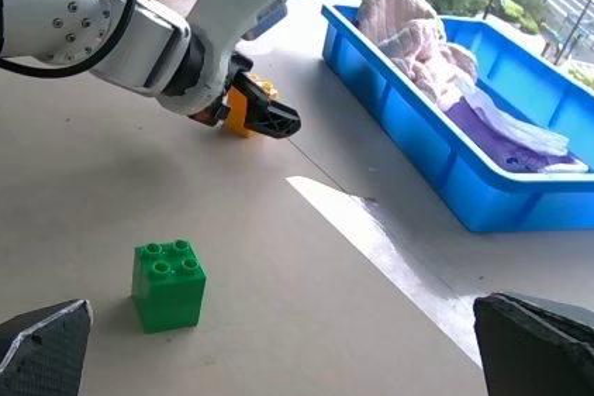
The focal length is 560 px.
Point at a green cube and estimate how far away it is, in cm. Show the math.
Location: (168, 274)
Edges: (162, 244), (176, 327)
Span in the image = √((176 − 162)² + (327 − 244)²) = 84 px
Physical span ≈ 4.5 cm
Distance from the camera = focal length × physical span / span in the image = 560 × 4.5 / 84 = 30.0 cm
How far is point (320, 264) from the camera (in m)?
0.37
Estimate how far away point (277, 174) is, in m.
0.44
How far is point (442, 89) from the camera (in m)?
0.54
